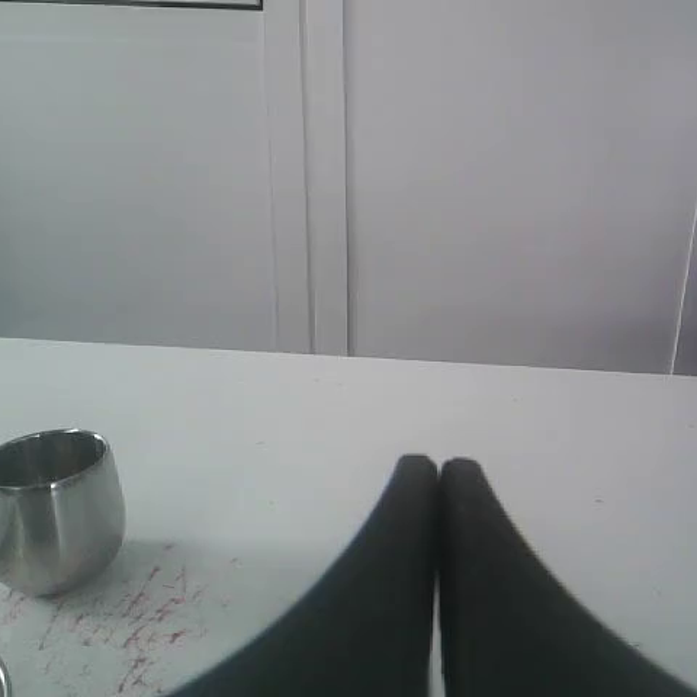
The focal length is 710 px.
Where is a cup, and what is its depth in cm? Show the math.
Location: (50, 508)
Edges: (51, 430), (51, 594)
Size in the image = 594 - 430 = 164 px
Actual size ≈ 9.8 cm
Distance = focal length · actual size / size in the image = 710 · 9.8 / 164 = 42.4 cm
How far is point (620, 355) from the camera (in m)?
1.212
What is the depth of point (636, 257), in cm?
115.4
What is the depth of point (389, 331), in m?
1.214
